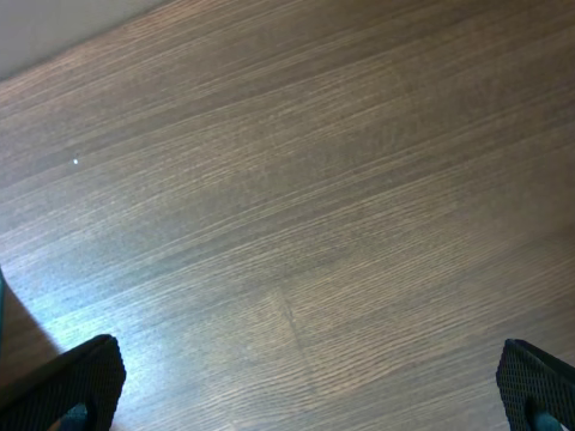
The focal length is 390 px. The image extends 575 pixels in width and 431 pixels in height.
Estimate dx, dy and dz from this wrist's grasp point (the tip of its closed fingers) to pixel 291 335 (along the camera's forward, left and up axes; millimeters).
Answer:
(231, 2, -66)

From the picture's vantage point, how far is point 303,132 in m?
0.344

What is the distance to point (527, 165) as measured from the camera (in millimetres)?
316

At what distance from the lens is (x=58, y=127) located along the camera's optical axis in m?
0.373

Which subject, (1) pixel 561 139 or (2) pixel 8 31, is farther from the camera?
(2) pixel 8 31

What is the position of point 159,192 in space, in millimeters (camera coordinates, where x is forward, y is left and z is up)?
(354, 113, 21)

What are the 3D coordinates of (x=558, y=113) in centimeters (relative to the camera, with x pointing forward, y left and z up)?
(31.7, -23.3, 8.8)

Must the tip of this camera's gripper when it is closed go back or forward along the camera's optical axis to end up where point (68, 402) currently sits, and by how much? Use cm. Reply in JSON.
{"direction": "back", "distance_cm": 1.7}

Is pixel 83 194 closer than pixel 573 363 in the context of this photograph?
No

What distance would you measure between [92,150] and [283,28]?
208 millimetres

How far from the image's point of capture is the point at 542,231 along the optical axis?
0.309 m

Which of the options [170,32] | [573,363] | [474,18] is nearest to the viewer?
[573,363]

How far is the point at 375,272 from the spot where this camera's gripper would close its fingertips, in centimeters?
23.9

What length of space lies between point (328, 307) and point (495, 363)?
14.1 centimetres

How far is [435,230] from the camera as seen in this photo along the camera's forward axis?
0.320 meters

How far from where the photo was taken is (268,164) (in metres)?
0.344

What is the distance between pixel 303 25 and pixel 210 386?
329mm

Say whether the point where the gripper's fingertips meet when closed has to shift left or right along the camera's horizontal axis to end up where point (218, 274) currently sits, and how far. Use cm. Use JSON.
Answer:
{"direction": "left", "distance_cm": 6.5}

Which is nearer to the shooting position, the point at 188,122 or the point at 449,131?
the point at 449,131

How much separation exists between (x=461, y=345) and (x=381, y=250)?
0.100m

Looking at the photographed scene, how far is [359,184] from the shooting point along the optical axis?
33.2 cm

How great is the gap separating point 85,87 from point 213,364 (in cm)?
28.0

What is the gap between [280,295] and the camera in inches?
13.03

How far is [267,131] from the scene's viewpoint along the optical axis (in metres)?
0.348

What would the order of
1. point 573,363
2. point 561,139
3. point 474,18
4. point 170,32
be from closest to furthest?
1. point 573,363
2. point 561,139
3. point 474,18
4. point 170,32

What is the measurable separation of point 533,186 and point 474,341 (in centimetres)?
13.9

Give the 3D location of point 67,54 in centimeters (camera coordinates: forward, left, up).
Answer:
(37.9, 20.8, 15.3)
